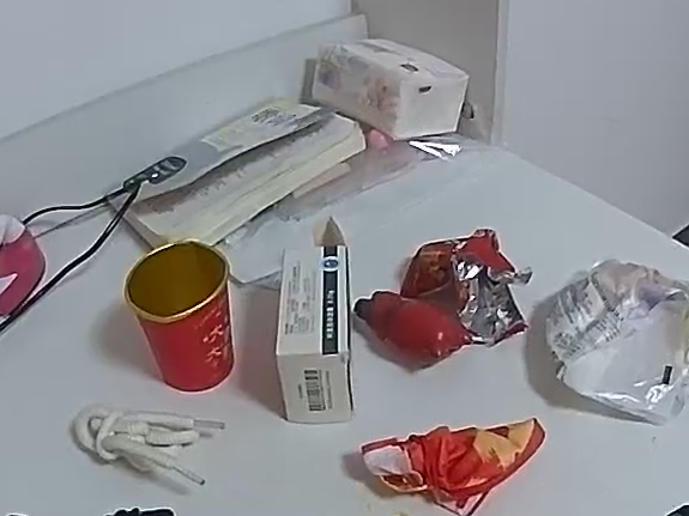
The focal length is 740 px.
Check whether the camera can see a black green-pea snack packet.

no

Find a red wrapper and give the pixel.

(457, 457)

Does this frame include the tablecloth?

no

